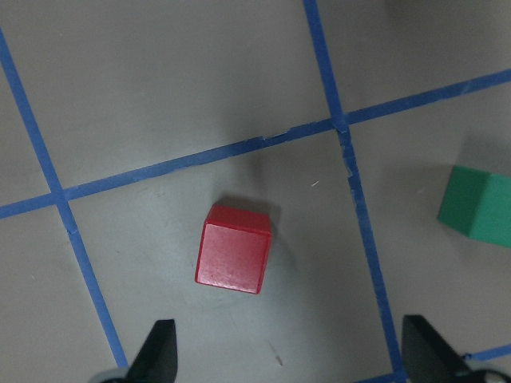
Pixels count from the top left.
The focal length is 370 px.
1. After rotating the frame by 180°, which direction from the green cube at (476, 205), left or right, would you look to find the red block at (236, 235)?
right
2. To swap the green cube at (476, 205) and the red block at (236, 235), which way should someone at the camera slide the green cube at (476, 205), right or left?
left
